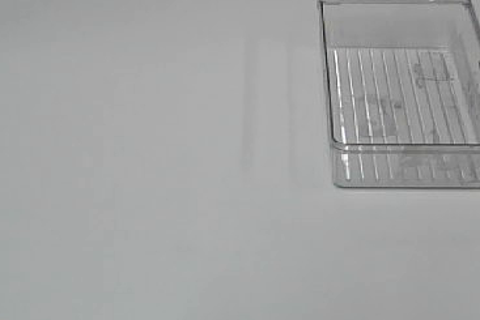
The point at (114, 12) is 0.0 cm above the table.
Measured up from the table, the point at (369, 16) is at 3.0 cm.
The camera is 35.5 cm above the table.
